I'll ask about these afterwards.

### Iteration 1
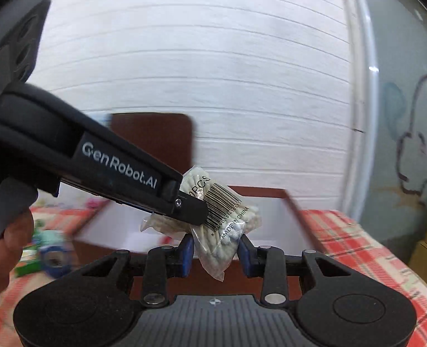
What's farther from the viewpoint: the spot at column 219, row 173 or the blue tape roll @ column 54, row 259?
the spot at column 219, row 173
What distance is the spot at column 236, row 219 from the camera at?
approx. 5.3 in

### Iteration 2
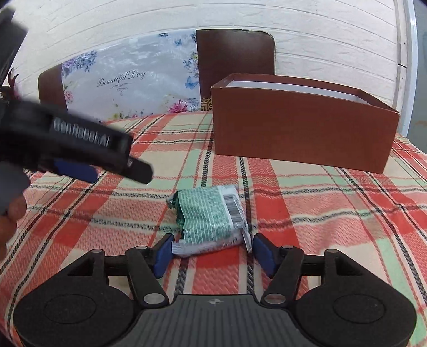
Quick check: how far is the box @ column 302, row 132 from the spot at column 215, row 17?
approx. 17.6 in
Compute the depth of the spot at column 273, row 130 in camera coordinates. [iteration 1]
approx. 20.2 in
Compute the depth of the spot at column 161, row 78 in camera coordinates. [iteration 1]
approx. 17.9 in
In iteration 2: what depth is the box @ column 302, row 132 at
approx. 10.2 in
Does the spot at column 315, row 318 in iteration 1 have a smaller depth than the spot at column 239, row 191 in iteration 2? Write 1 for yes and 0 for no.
1
